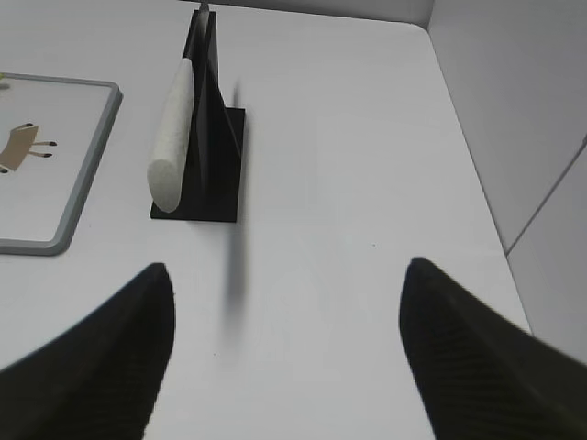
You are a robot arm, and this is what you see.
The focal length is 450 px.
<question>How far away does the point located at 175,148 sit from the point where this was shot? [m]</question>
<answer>0.266 m</answer>
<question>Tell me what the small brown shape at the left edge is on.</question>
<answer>The small brown shape is on the flat, pale panel or tray with a grey rim.</answer>
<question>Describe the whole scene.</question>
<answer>A white tabletop holds a black stand with a rounded white piece against it, and to its left is a flat, grey-rimmed panel or tray with a small brown shape on it. The right side of the table is empty, and two blurry dark gripper fingers reach in from the bottom of the view.</answer>
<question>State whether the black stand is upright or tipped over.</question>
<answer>Upright</answer>
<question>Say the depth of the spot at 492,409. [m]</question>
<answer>0.075 m</answer>
